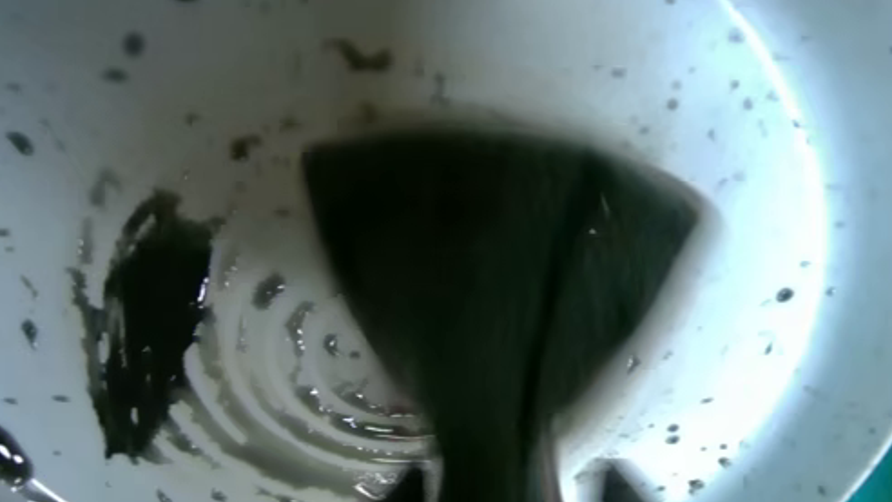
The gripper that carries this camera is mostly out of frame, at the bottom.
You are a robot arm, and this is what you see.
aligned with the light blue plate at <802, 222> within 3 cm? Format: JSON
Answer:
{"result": false}
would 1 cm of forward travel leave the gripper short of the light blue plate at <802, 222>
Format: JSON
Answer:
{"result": true}
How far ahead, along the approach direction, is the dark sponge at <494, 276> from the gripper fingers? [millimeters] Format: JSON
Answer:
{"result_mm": 9}
